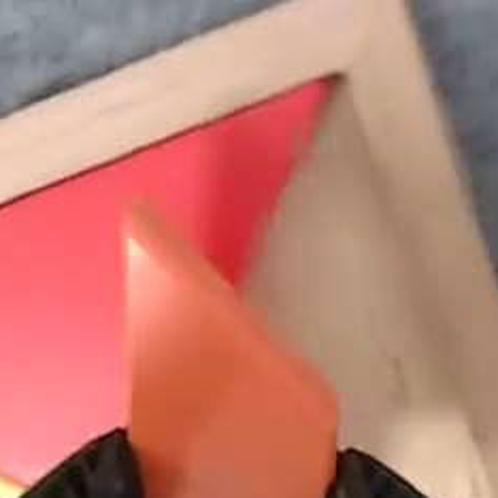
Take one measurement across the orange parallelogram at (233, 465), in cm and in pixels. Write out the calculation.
True size ≈ 2.6 cm
Edge pixels: (142, 468), (336, 462)
Apparent size = √((336 - 142)² + (468 - 462)²) = 194 px
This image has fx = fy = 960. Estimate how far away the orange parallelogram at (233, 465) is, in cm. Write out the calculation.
Depth = focal length × true size / apparent size = 960 × 2.6 / 194 = 12.9 cm
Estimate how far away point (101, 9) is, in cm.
13.5
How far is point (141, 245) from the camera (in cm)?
11.5
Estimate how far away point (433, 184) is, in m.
0.132
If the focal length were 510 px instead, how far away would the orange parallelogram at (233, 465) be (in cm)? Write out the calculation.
Depth = focal length × true size / apparent size = 510 × 2.6 / 194 = 6.8 cm
